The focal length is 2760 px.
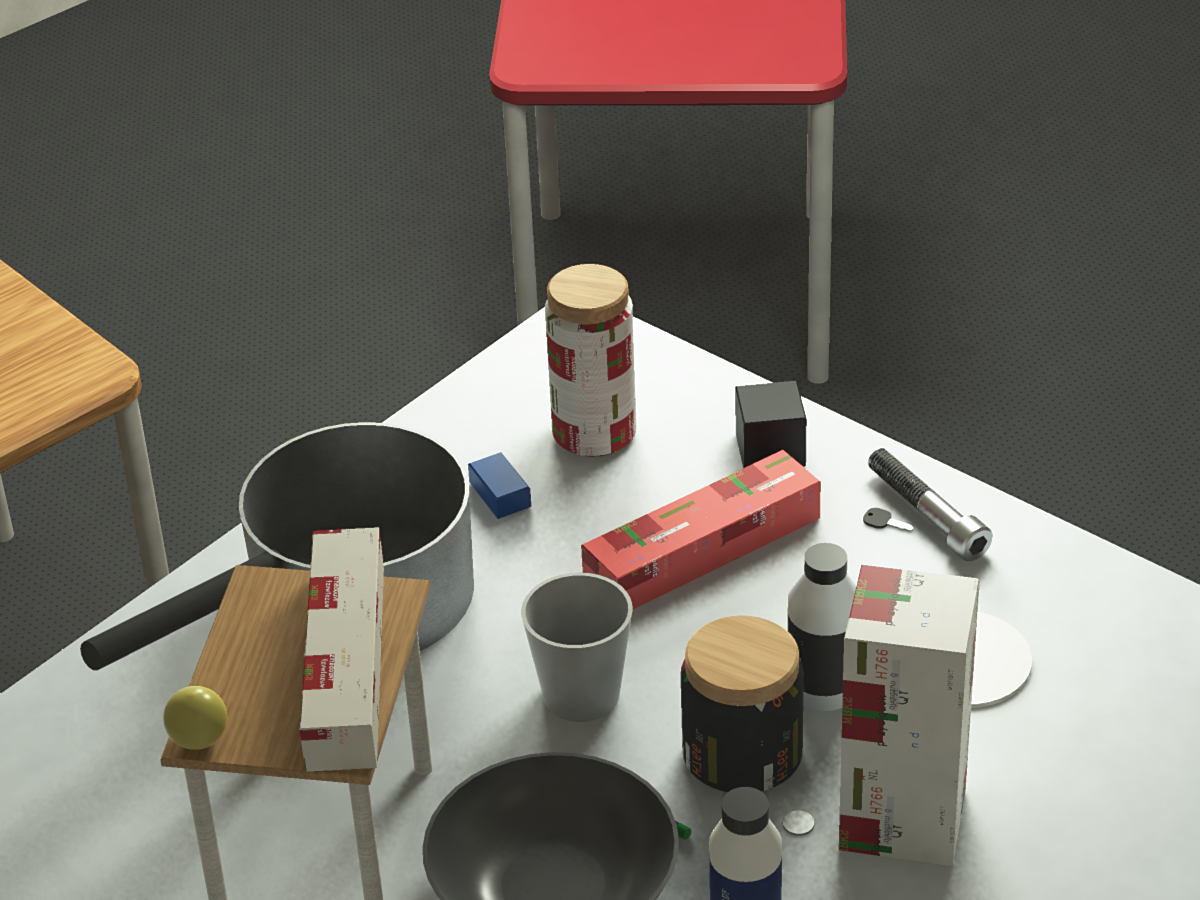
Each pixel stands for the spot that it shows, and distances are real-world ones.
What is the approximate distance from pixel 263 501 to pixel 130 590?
1.334 metres

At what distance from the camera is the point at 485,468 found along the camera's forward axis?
2.167 m

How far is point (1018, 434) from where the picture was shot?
3540mm

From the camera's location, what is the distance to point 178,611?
75.59 inches

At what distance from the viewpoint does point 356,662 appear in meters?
1.737

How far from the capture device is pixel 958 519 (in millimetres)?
2094

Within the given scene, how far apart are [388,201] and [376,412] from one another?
1.623ft

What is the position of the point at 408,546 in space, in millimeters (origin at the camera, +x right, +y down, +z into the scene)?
(-147, 74, 2125)

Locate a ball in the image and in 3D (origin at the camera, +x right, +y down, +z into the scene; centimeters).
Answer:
(195, 717), at (-25.1, 16.6, 171.0)

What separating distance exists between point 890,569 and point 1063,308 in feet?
6.621

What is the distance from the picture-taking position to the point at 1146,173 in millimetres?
3993

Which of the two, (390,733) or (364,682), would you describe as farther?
(390,733)

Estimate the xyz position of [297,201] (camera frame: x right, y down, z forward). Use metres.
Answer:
(-0.440, -0.362, 4.017)

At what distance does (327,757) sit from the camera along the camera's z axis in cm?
170.9

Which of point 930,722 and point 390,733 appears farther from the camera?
point 390,733

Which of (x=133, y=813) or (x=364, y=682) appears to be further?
(x=133, y=813)

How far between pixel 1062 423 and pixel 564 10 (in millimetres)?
829

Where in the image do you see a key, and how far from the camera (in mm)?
(883, 519), 2131 mm

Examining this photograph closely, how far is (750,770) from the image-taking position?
1.893 meters
